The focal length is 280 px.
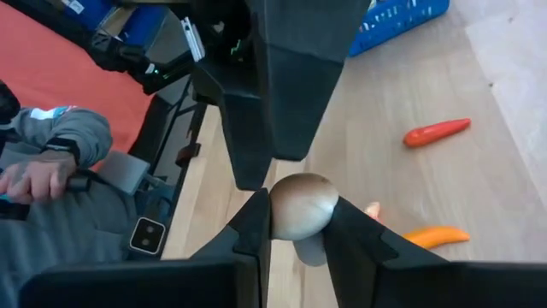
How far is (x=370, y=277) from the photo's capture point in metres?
0.065

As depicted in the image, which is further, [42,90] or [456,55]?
[42,90]

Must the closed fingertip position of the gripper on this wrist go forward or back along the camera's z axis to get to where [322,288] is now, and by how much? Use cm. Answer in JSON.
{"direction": "forward", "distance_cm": 13.7}

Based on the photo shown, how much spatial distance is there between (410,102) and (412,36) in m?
0.105

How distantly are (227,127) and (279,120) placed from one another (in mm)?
56

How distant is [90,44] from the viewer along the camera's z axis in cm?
66.7

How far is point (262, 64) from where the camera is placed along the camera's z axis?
88 mm

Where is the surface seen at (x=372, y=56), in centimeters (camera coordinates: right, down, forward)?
(12.9, -13.0, 36.2)

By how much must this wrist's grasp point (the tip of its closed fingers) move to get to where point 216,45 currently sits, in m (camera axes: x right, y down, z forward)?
(-0.044, -0.083, 0.054)

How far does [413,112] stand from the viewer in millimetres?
287

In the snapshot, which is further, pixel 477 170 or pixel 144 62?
pixel 144 62

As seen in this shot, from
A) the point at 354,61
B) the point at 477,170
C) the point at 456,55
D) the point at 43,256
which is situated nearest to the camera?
the point at 477,170

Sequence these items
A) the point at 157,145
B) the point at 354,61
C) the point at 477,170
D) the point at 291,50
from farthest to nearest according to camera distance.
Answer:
the point at 157,145, the point at 354,61, the point at 477,170, the point at 291,50

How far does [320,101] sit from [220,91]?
0.070 meters

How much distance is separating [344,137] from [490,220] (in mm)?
156

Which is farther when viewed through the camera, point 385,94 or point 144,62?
point 144,62

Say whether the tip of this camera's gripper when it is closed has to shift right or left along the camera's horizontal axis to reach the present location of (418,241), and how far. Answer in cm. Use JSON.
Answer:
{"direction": "right", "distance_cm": 10.1}

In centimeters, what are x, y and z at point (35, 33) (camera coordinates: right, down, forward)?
(-155.8, -79.7, 179.4)

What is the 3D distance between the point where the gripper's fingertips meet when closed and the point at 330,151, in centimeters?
22.1

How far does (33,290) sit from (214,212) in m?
0.350

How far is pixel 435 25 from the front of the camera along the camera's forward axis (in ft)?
1.084

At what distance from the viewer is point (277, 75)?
87 millimetres

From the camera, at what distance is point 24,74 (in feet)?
5.390

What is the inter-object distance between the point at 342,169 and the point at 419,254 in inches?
9.52

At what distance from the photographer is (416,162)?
0.258m

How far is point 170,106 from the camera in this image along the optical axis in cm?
274.1

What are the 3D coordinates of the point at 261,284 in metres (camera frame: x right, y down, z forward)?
(-0.003, 0.032, 0.068)
